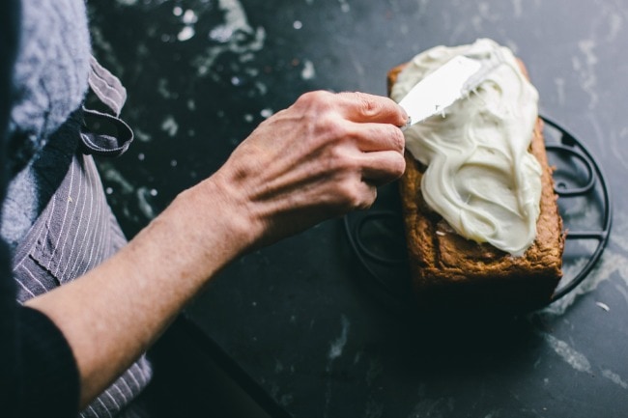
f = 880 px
- What's the 3D distance the frosted loaf of bread at <480, 190> to the black wire cooling rack at <572, 206>?
- About 11.5 cm
- What's the camera depth reading for the offset spatula?
- About 64.8 cm
- What distance separates the black wire cooling rack from the camera?
- About 73.0 cm
- What is the distance between the camera and the frosted loaf of bread at <480, 190>?
- About 65.8 cm
- Estimate depth: point <41, 101>.
- About 46.9 cm
- If I drew a straight line from point <41, 101> to the offset spatula at <446, 86>, how long would it be?
- About 30.4 cm
